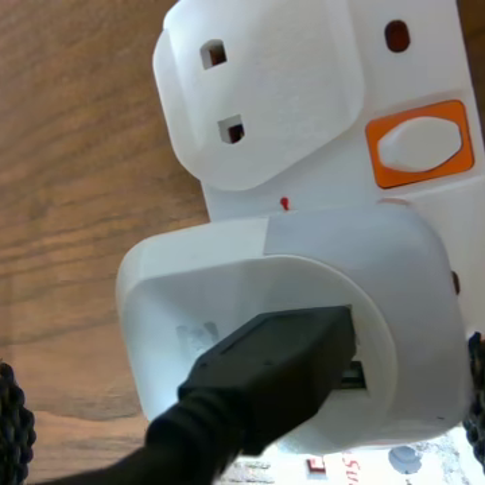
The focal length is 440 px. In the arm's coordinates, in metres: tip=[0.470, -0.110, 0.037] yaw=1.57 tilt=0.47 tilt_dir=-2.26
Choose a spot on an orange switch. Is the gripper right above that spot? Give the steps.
Orange switch: at (419, 143)
Going straight down, the gripper lands at: (285, 329)
Error right in the picture ≈ 0.036 m
Error up in the picture ≈ 0.056 m
Picture right, in the arm's axes = (cos(yaw), sin(yaw)) = (cos(1.57), sin(1.57)) = (0.001, 1.000)
Picture up, in the arm's axes = (-sin(yaw), cos(yaw)) = (-1.000, 0.001)
Move = error right × picture right + error up × picture up = 0.036 × (0.001, 1.000) + 0.056 × (-1.000, 0.001) = (-0.056, 0.036) m
Goal = tip + move = (0.470, -0.110) + (-0.056, 0.036) = (0.414, -0.074) m
Length of the move = √((-0.056)² + 0.036²) = 0.067 m
Lined up (within 0.02 m)? 0.067 ≥ 0.02, so no
